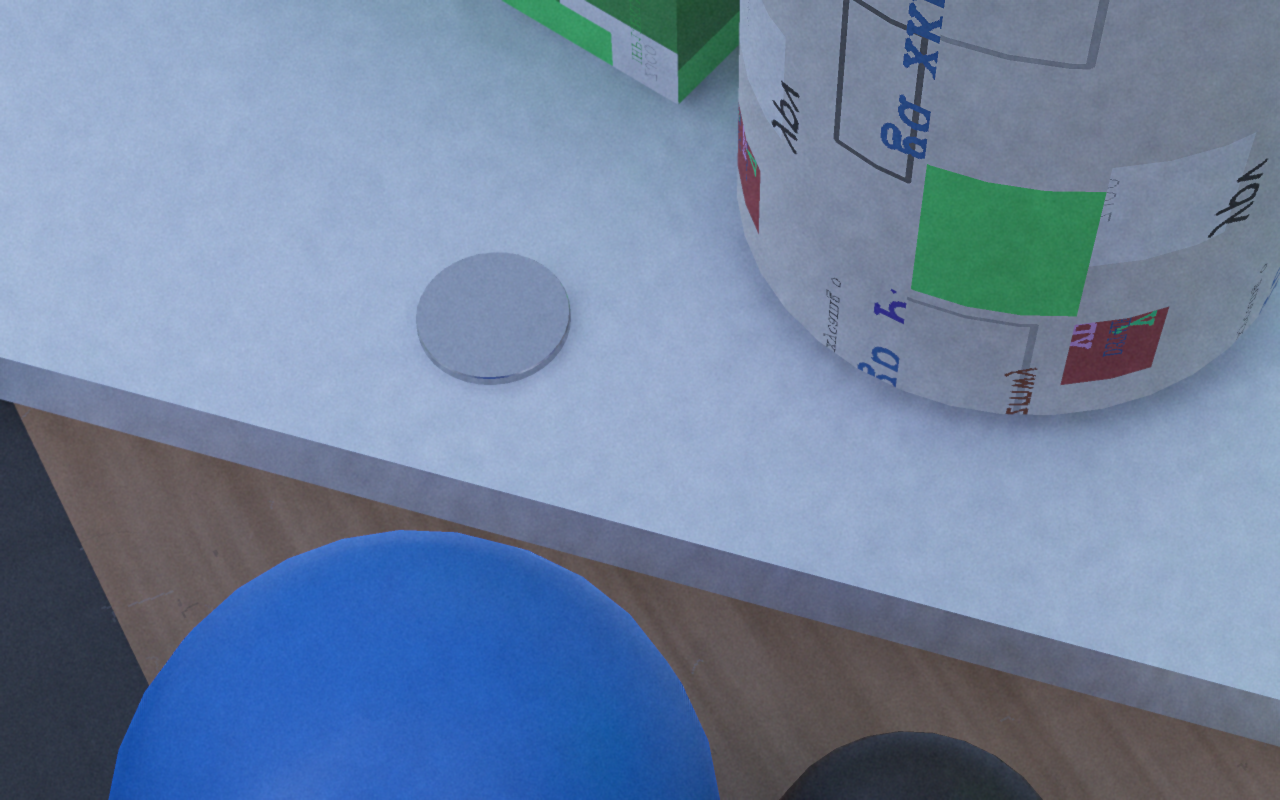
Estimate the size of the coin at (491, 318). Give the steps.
Actual span ≈ 2.3 cm
Opposite edges: (416, 318), (570, 318)
Span in pixels = 570 - 416 = 154 px
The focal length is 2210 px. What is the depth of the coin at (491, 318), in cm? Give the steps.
Depth = focal length × actual span / span in pixels = 2210 × 2.3 / 154 = 33.0 cm
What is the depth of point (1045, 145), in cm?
26.3
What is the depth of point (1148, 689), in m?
0.303
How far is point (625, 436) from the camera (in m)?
0.319
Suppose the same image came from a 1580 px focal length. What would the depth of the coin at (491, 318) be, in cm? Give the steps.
Depth = focal length × actual span / span in pixels = 1580 × 2.3 / 154 = 23.6 cm
